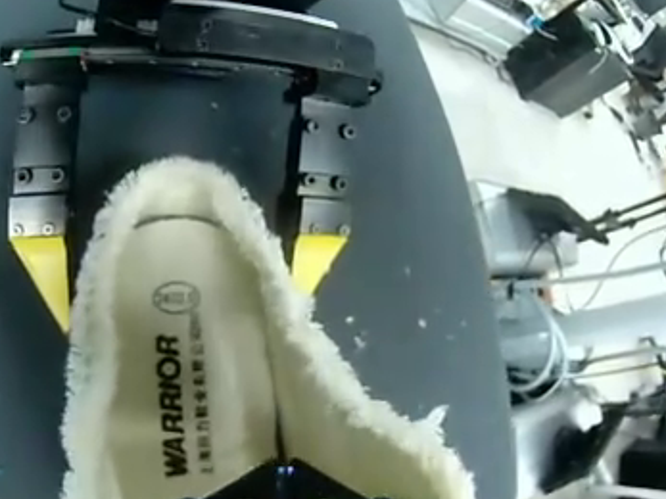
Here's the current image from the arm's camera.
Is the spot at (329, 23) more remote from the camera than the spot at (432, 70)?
no
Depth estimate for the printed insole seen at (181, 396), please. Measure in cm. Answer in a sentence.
The depth of the printed insole seen at (181, 396) is 12.7 cm.
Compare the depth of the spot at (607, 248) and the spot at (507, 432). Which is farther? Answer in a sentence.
Between the spot at (607, 248) and the spot at (507, 432), the one lying at greater depth is the spot at (607, 248).
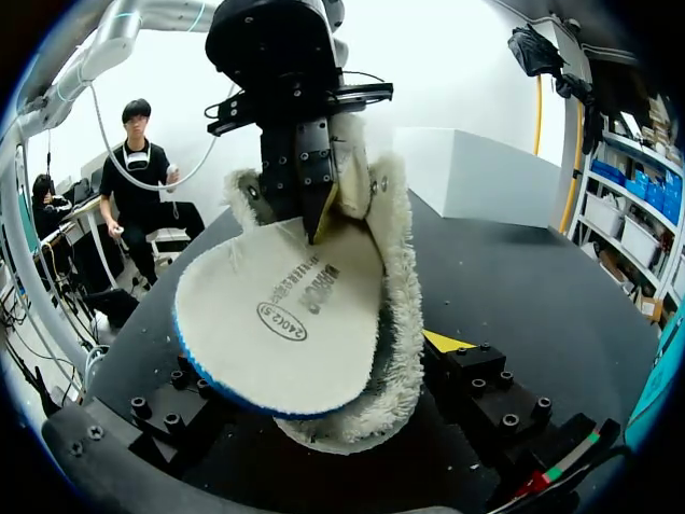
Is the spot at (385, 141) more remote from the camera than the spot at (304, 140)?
yes
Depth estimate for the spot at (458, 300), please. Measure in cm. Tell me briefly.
The depth of the spot at (458, 300) is 16.9 cm.
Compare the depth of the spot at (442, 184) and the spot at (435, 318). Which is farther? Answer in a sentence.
Between the spot at (442, 184) and the spot at (435, 318), the one lying at greater depth is the spot at (442, 184).
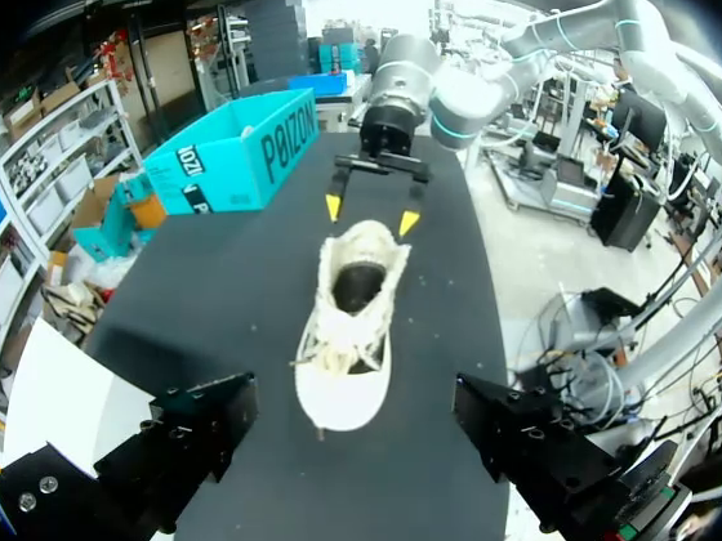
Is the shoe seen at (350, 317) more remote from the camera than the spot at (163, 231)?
no
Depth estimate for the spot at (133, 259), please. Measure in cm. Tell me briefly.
The depth of the spot at (133, 259) is 125.8 cm.
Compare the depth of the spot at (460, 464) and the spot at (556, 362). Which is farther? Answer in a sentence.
Between the spot at (460, 464) and the spot at (556, 362), the one lying at greater depth is the spot at (556, 362).
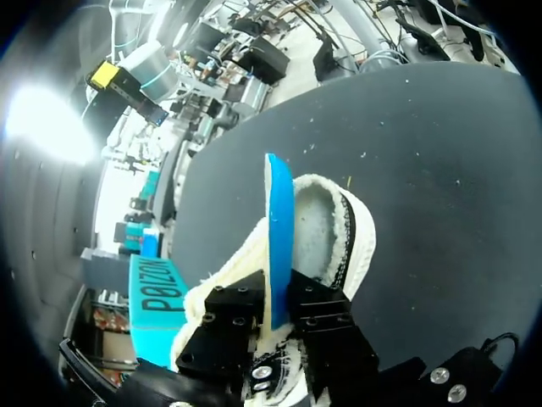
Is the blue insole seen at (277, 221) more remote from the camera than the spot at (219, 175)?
no
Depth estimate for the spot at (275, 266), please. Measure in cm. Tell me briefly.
The depth of the spot at (275, 266) is 9.1 cm.
